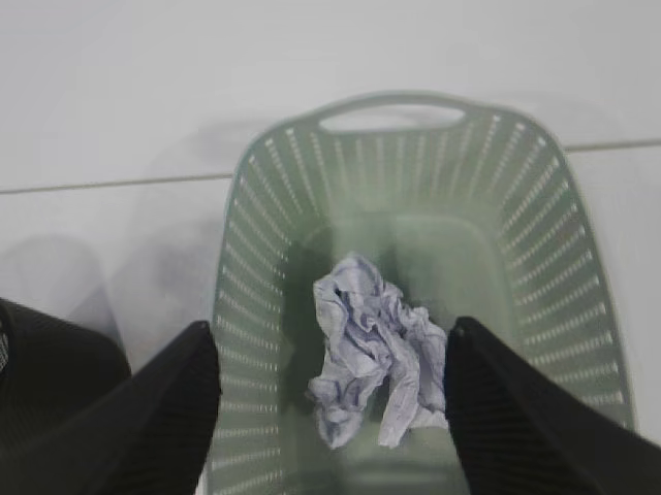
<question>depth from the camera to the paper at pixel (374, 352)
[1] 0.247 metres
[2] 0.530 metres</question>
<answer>1</answer>
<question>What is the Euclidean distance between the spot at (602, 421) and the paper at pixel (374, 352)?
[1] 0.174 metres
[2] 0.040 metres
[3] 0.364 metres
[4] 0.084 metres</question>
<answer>1</answer>
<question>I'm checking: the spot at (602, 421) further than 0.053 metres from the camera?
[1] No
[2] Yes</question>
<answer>2</answer>
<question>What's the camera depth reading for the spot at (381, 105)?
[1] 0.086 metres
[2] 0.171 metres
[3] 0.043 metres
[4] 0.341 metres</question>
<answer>4</answer>
